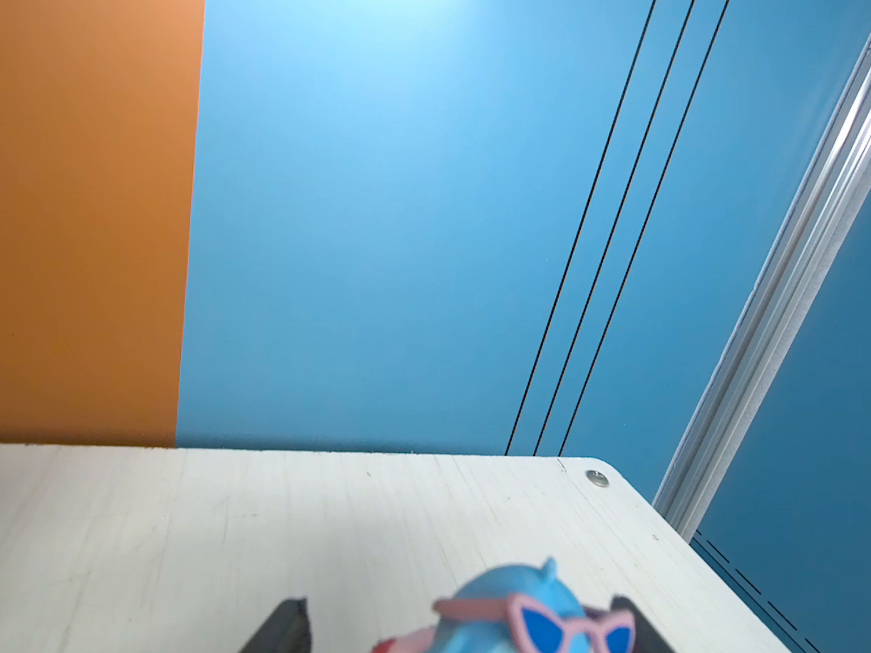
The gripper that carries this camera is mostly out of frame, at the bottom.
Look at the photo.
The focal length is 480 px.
Projected onto the approach axis, the distance from the fingertips to the corner screw at pixel column 597, row 480 comes to 0.14 metres.
Distance from the fingertips to the top shelf board at pixel column 160, row 537: 0.11 metres.
Taken left-right from the claw, the corner screw at pixel column 597, row 480 is located 0.07 metres to the right.
